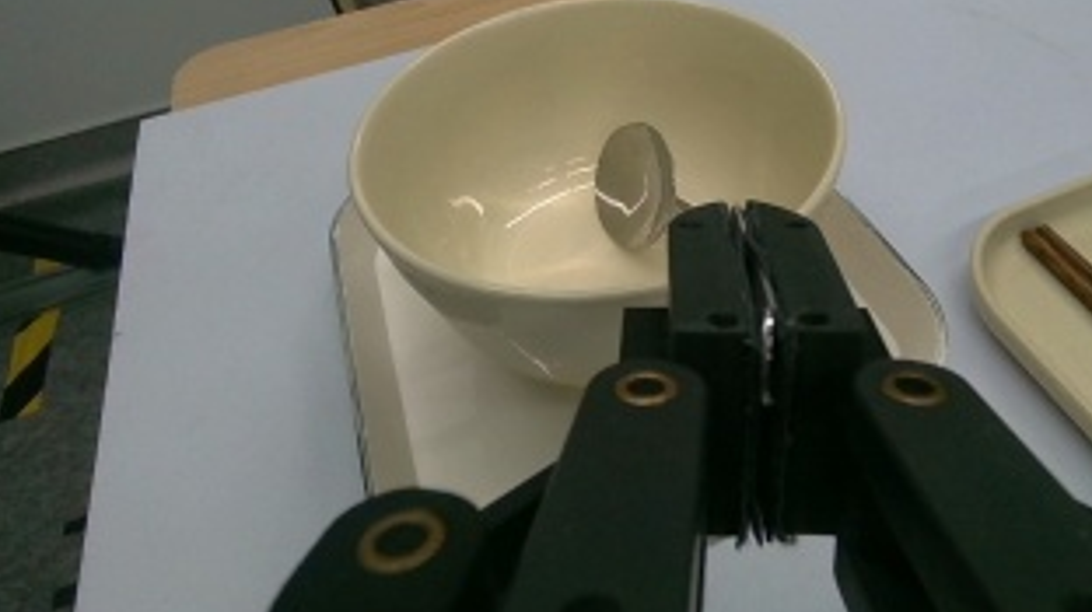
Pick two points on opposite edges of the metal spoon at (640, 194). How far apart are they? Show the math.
Actual size ≈ 4.1 cm
Endpoints: (640, 124), (640, 250)
Apparent size = 250 − 124 = 126 px
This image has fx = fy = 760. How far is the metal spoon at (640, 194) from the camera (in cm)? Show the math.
Depth = focal length × actual size / apparent size = 760 × 4.1 / 126 = 24.7 cm
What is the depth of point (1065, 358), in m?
0.206
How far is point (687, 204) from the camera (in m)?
0.248
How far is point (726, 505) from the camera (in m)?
0.081
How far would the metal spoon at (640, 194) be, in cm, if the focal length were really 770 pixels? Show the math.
Depth = focal length × actual size / apparent size = 770 × 4.1 / 126 = 25.1 cm
